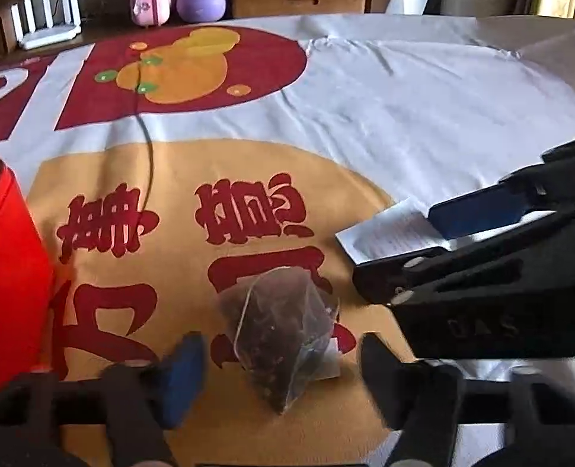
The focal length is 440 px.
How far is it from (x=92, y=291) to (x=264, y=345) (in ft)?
0.272

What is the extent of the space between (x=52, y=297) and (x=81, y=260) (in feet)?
0.076

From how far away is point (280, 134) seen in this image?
0.947 ft

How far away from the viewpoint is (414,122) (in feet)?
1.026

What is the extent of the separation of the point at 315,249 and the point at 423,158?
0.117 meters

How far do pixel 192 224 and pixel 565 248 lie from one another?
0.571ft

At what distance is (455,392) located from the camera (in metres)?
0.084

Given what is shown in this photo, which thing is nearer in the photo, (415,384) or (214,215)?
(415,384)

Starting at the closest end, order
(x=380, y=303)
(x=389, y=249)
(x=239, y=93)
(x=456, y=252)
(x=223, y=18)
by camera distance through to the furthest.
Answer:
(x=456, y=252) < (x=380, y=303) < (x=389, y=249) < (x=239, y=93) < (x=223, y=18)

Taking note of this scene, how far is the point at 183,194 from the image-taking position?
9.44 inches

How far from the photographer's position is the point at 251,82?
34.8cm

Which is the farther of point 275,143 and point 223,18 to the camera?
point 223,18

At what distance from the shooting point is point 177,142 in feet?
0.908

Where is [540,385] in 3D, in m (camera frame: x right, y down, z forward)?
(0.056, 0.034, 0.083)

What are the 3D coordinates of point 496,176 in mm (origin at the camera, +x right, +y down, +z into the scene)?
(137, -37, 268)

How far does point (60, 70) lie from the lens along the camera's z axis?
371mm

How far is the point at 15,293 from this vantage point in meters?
0.146

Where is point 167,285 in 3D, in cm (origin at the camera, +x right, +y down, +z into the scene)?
(-5.2, 2.3, 18.9)

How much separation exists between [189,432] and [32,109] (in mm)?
302

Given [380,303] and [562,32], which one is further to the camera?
[562,32]

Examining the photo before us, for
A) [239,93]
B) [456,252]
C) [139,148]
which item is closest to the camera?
[456,252]

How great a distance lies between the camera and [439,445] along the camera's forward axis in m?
0.064
